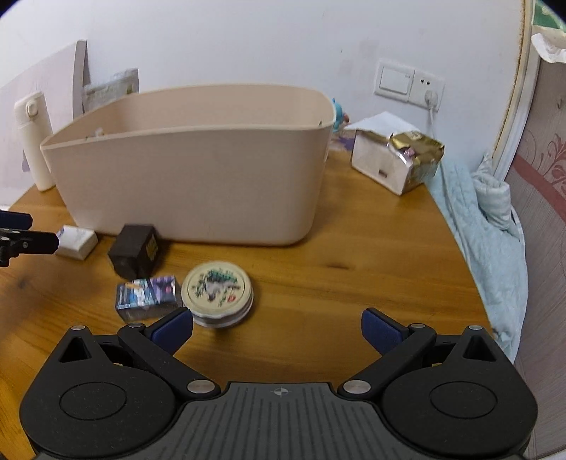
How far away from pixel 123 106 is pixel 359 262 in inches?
14.98

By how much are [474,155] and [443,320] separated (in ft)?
2.068

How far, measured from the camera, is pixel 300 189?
0.196m

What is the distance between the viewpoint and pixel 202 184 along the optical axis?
18.6 cm

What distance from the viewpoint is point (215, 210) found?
206 millimetres

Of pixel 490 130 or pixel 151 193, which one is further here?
pixel 490 130

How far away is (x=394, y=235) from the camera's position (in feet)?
0.901

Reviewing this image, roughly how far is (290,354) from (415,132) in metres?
0.367

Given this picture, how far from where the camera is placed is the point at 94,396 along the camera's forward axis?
44 mm

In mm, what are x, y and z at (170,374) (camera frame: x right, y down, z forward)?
(-30, 34, 61)

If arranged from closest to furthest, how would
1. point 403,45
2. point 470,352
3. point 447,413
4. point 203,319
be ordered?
point 447,413 → point 470,352 → point 203,319 → point 403,45

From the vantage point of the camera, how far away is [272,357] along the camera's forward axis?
0.171 metres

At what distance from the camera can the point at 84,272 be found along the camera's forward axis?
21.0 cm

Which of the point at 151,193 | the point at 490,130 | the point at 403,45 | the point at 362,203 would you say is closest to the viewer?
the point at 151,193

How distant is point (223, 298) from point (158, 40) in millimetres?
664

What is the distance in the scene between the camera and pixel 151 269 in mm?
217

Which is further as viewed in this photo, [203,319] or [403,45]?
[403,45]

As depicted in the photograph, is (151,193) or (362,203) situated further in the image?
(362,203)

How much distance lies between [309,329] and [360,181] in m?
0.247

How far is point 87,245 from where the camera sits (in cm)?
22.3

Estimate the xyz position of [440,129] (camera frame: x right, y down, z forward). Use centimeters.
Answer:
(41.0, -30.7, 53.6)

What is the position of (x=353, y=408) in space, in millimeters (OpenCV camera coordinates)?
(16, 35, 49)

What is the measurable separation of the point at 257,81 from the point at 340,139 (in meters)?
0.250
